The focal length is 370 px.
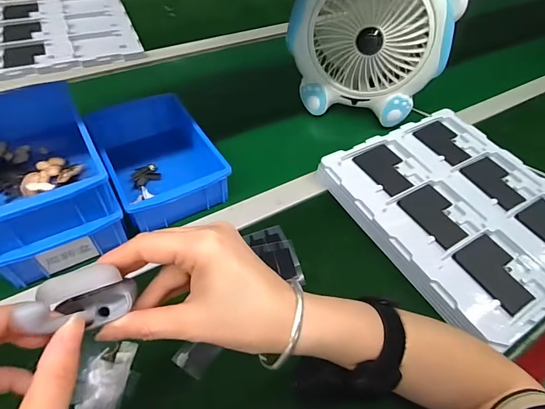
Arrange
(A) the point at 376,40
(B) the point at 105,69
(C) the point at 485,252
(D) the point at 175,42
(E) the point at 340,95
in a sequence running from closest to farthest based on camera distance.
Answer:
(C) the point at 485,252
(A) the point at 376,40
(E) the point at 340,95
(B) the point at 105,69
(D) the point at 175,42

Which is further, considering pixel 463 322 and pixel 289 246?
pixel 289 246

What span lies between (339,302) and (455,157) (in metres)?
0.410

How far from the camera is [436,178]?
0.524m

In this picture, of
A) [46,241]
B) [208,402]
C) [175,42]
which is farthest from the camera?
[175,42]

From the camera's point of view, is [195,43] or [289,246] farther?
[195,43]

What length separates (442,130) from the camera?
620mm

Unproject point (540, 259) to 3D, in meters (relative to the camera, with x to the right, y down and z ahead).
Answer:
(0.340, 0.070, 0.444)

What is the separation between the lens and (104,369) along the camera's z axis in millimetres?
369

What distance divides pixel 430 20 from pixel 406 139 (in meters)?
0.176

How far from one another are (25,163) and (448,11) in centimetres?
60.4

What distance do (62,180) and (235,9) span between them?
2.232 feet

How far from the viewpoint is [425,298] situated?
429mm

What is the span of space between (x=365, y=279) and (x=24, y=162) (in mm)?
437

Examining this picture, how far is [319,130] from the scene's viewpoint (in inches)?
26.33

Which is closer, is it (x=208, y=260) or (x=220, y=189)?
(x=208, y=260)

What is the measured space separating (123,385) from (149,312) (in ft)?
0.621

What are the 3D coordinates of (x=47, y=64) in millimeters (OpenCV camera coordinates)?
(-413, -260, 702)

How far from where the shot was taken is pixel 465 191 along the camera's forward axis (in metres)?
0.511

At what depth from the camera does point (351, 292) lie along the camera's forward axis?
17.86 inches

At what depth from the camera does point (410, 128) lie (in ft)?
1.944

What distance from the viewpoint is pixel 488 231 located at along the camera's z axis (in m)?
0.466

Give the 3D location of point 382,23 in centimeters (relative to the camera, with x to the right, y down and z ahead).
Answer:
(16.6, -26.9, 52.9)
